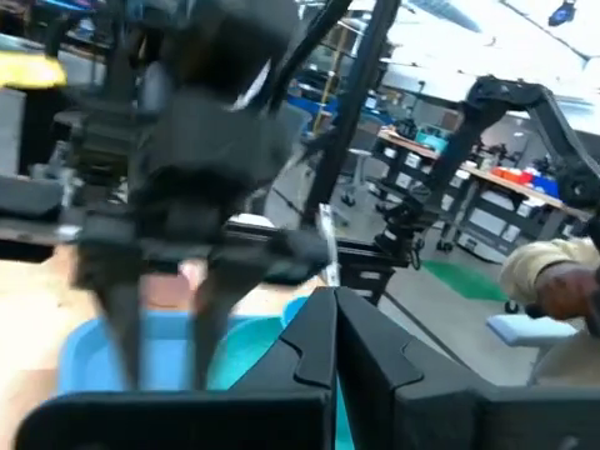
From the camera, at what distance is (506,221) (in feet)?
12.02

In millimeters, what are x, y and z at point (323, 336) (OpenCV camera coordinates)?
(4, 21, 76)

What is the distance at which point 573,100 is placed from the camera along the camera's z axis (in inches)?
174.45

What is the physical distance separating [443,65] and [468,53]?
0.922ft

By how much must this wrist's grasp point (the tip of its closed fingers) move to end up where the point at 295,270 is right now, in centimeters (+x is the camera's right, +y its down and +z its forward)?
(-1.0, 0.6, 12.1)

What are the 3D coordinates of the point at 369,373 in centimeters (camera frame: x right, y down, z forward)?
(1.2, 2.6, 7.1)

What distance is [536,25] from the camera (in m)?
4.27

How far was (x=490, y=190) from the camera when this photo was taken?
374.9cm

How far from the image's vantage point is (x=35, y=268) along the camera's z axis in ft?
1.46

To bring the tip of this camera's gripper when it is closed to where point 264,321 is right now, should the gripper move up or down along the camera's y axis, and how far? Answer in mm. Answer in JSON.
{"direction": "down", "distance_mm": 82}

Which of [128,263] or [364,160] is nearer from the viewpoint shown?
[128,263]

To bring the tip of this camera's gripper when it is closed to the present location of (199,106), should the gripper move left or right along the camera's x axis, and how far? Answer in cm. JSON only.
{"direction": "left", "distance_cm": 5.1}

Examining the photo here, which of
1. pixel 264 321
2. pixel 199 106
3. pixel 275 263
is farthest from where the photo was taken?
pixel 264 321

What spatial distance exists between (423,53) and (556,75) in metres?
1.46

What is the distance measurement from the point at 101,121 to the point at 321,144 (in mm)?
362

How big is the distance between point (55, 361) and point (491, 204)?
12.970ft

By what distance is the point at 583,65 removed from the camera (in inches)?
171.41

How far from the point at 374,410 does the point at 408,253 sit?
0.87m

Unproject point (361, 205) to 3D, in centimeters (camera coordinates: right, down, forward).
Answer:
(62.2, -19.5, 411.6)

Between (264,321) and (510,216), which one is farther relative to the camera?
(510,216)

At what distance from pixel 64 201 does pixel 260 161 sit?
0.09 meters

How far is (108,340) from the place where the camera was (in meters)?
0.37

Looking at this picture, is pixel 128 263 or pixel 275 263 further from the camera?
pixel 275 263

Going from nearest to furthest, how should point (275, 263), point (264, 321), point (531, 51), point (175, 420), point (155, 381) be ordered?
point (175, 420), point (275, 263), point (155, 381), point (264, 321), point (531, 51)

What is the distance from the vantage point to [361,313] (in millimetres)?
87

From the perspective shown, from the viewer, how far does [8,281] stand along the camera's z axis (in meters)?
0.41

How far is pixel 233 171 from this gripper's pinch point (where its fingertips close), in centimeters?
8.8
